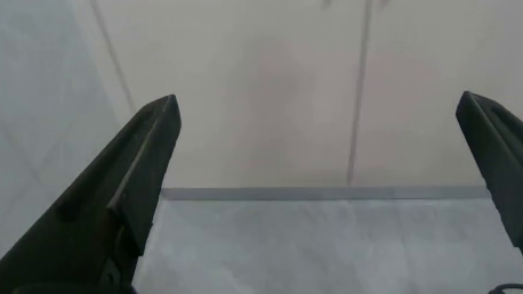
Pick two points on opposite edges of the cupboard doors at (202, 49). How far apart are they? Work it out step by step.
True size: about 38.0 cm
Edge pixels: (115, 49), (360, 49)
Size in pixels = 360 - 115 = 245 px
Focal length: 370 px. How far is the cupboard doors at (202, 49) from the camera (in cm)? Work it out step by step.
Distance = focal length * true size / size in pixels = 370 * 38.0 / 245 = 57.4 cm
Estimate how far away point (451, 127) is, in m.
0.702
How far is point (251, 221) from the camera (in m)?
0.869
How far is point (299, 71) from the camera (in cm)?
61.2
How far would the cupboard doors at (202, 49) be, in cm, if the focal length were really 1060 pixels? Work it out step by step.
Distance = focal length * true size / size in pixels = 1060 * 38.0 / 245 = 164.4 cm
